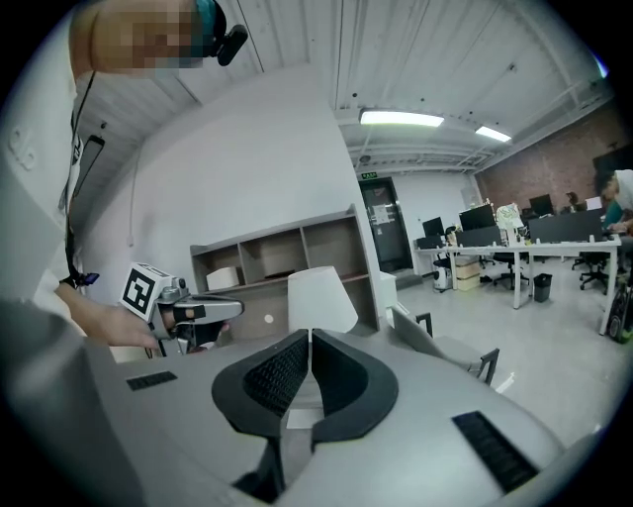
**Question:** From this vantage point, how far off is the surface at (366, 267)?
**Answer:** 66.6 centimeters

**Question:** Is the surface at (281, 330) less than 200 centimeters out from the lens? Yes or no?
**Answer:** yes

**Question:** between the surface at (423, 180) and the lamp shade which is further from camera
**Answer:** the surface at (423, 180)

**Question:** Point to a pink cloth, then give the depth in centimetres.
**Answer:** There isn't a pink cloth in this view.

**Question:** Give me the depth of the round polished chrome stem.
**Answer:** I don't see the round polished chrome stem anywhere in the frame.

